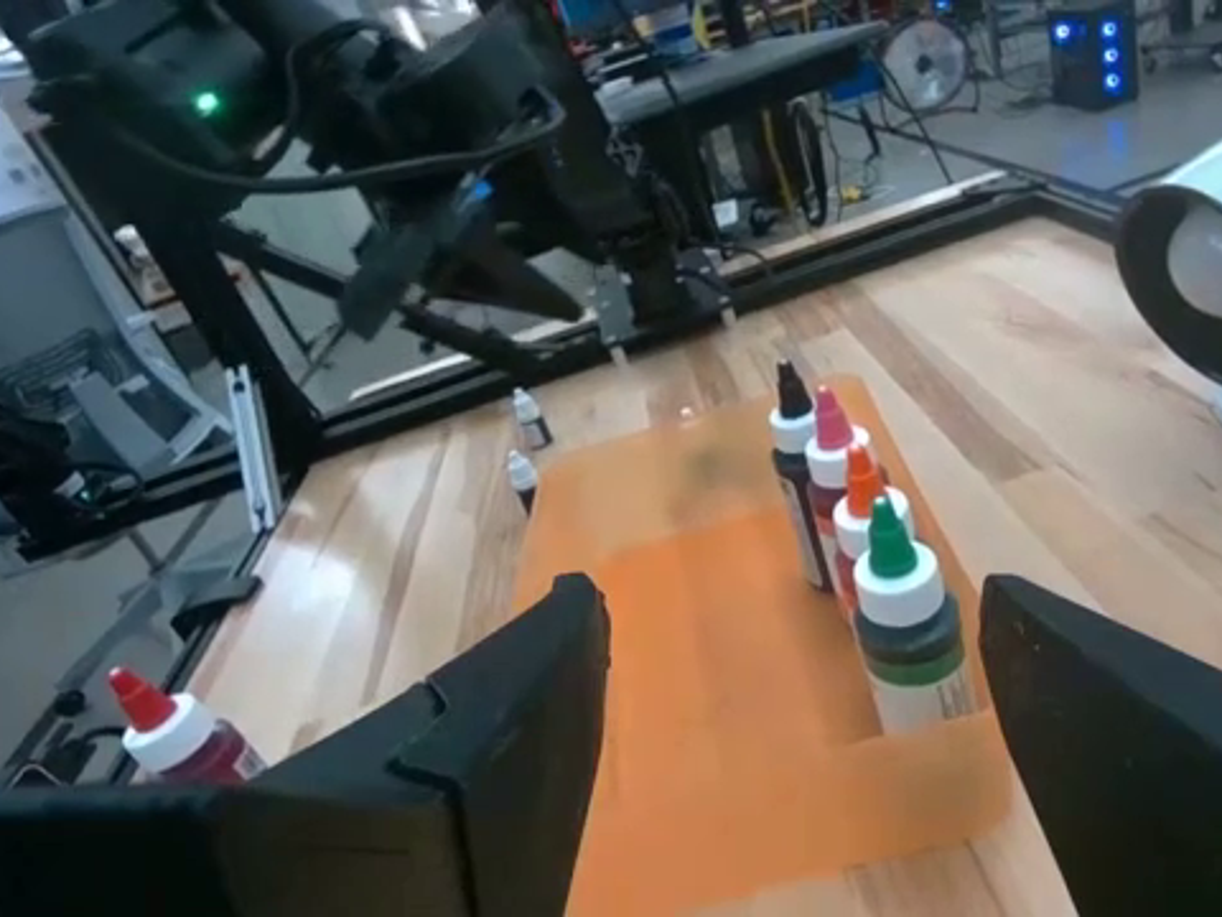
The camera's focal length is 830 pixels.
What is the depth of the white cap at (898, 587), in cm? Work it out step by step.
Real span ≈ 2.6 cm
Edge pixels: (859, 595), (941, 579)
Span in pixels = √((941 − 859)² + (595 − 579)²) = 84 px
Depth = focal length × real span / span in pixels = 830 × 2.6 / 84 = 25.7 cm
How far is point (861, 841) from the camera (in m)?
0.282
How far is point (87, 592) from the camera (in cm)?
261.0
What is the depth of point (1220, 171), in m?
0.345
